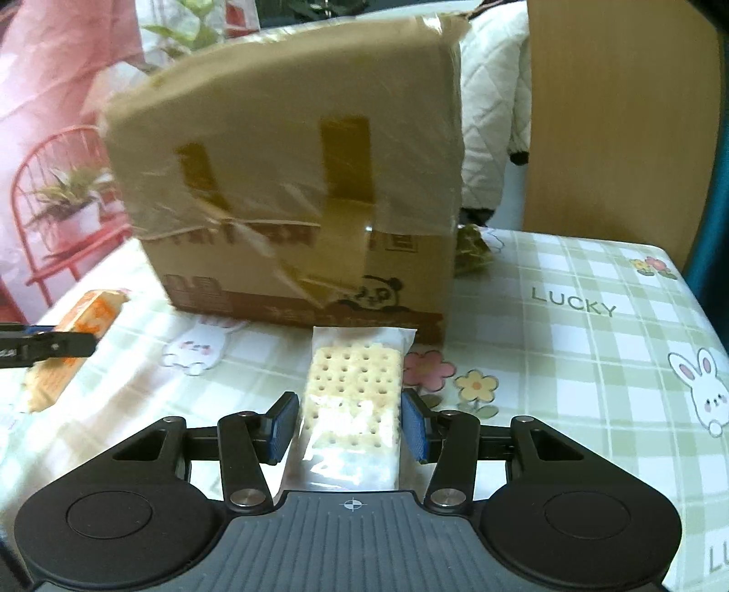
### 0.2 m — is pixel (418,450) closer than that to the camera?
yes

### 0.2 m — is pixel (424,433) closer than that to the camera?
yes

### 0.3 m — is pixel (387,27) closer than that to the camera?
yes

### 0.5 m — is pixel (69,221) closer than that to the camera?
no

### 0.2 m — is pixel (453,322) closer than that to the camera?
no

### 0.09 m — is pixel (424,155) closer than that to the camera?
no

